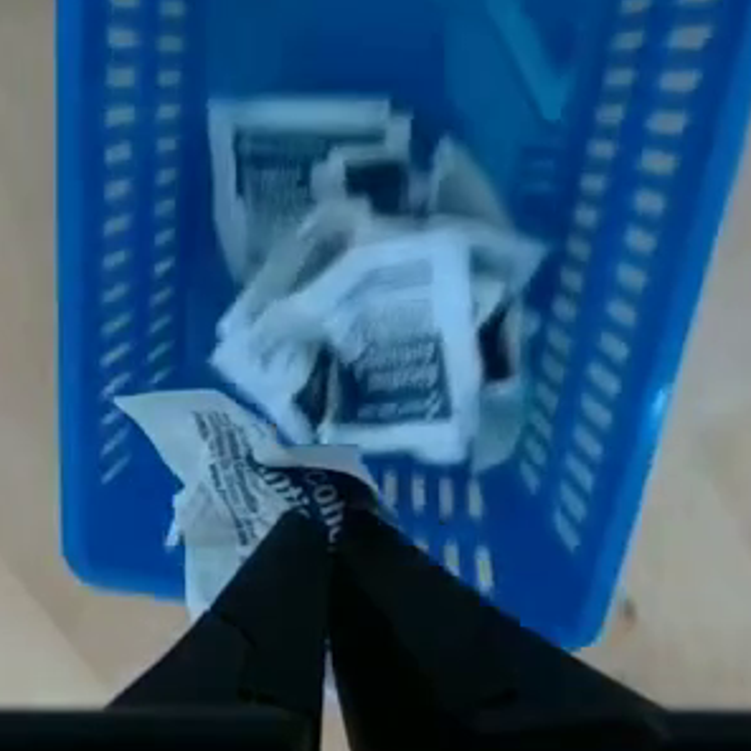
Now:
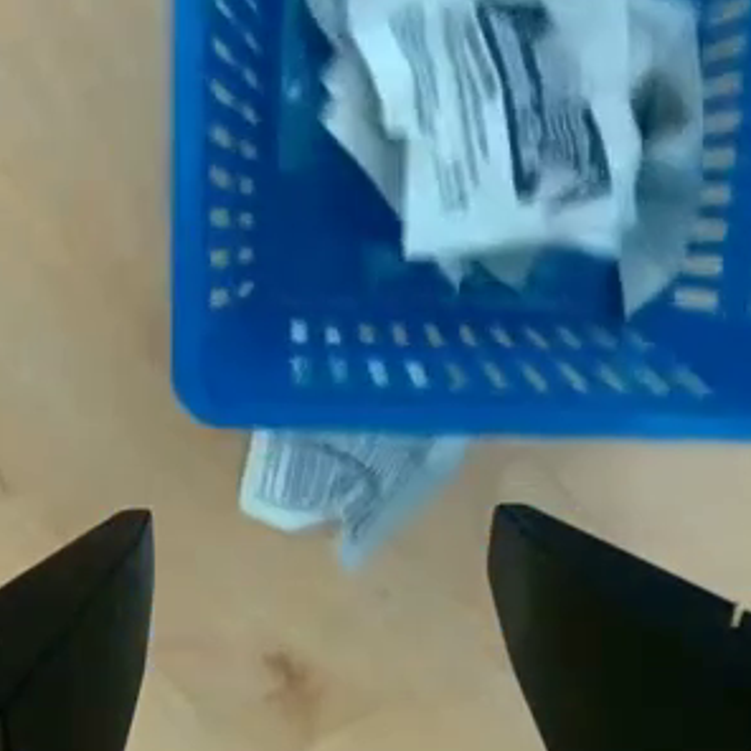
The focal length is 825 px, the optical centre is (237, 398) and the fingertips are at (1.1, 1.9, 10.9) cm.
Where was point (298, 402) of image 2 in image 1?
[165, 571]
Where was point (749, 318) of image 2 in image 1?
[550, 522]
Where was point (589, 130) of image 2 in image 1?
[433, 368]
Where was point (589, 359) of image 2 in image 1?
[444, 529]
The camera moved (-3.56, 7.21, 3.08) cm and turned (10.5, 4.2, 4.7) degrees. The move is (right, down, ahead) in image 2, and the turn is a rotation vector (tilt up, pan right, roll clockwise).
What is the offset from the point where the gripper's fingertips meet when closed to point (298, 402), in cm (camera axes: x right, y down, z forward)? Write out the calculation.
In image 1: (165, 571)
Lens distortion: small
With the camera's turn undone = (165, 571) rotated by (-10.5, -4.2, -4.7) degrees = (119, 748)
Parallax in y = 748 - 402 = 346 px
Pixels from centre = 748 - 398 = 350 px
Depth = (focal length · move down - pixels from centre · move ahead) / parallax = (825 · 7.21 - 350 · 3.08) / 346 = (5948.25 - 1078) / 346 = 4870.25 / 346 = 14.1 cm
Right of the camera = (x - centre x) · depth / focal length = (298 - 237) · 14.1 / 825 = 1.0 cm
Down from the camera = (y - centre y) · depth / focal length = (402 - 398) · 14.1 / 825 = 0.1 cm
From the fingertips = (right, down, depth) - fingertips = (1.0, 0.1, 14.1) - (1.1, 1.9, 10.9) = (-0.1, -1.8, 3.2) cm
Between the fingers? no
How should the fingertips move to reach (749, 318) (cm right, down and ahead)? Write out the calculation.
In image 1: (550, 522)
Lens distortion: small
With the camera's turn undone = (550, 522) rotated by (-10.5, -4.2, -4.7) degrees = (510, 653)
Parallax in y = 653 - 318 = 335 px
Pixels from centre = 653 - 398 = 255 px
Depth = (focal length · move down - pixels from centre · move ahead) / parallax = (825 · 7.21 - 255 · 3.08) / 335 = (5948.25 - 785.4) / 335 = 5162.85 / 335 = 15.4 cm
Right of the camera = (x - centre x) · depth / focal length = (749 - 237) · 15.4 / 825 = 9.6 cm
Down from the camera = (y - centre y) · depth / focal length = (318 - 398) · 15.4 / 825 = -1.5 cm
From the fingertips = (right, down, depth) - fingertips = (9.6, -1.5, 15.4) - (1.1, 1.9, 10.9) = (8.5, -3.4, 4.5) cm
Between the fingers? no
